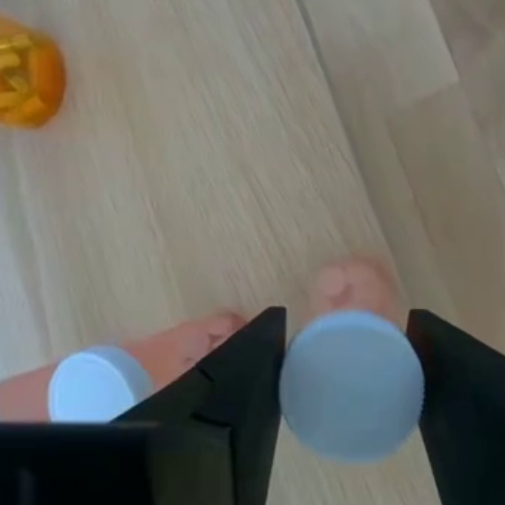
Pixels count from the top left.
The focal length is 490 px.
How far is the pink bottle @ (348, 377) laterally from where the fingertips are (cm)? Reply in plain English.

Roughly 0.2 centimetres to the left for the pink bottle @ (348, 377).

